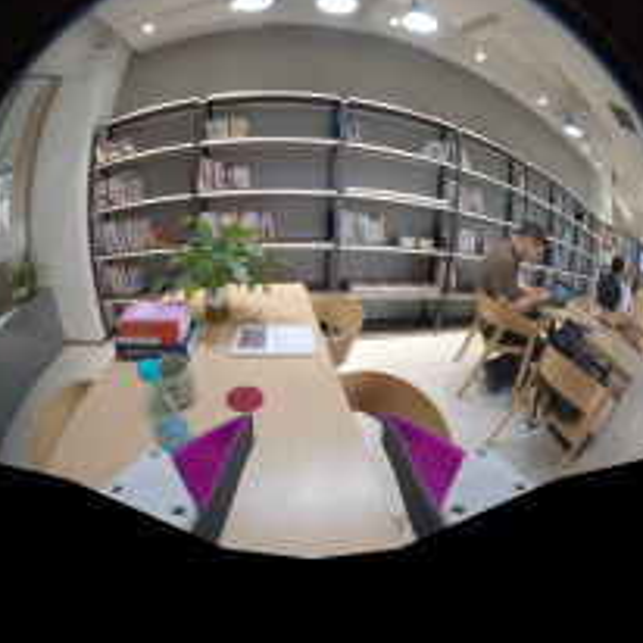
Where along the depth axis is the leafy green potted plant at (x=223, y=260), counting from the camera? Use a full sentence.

The depth at the leafy green potted plant at (x=223, y=260) is 76cm.

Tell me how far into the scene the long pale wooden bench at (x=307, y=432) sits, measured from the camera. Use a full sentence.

The distance between the lens and the long pale wooden bench at (x=307, y=432) is 52cm.

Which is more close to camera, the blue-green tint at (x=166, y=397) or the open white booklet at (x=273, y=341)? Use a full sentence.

Between the open white booklet at (x=273, y=341) and the blue-green tint at (x=166, y=397), the nearer to the camera turns out to be the blue-green tint.

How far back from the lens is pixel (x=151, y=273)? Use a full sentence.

The distance between the camera and pixel (x=151, y=273) comes out to 218cm.

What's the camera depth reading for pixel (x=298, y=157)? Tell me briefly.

The camera is separated from pixel (x=298, y=157) by 200cm.

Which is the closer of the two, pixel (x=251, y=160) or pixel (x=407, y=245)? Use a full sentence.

The nearer to the camera, of pixel (x=251, y=160) and pixel (x=407, y=245), is pixel (x=251, y=160).

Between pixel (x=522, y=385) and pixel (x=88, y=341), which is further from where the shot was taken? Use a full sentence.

Comparing pixel (x=522, y=385) and pixel (x=88, y=341), the more distant object is pixel (x=88, y=341).

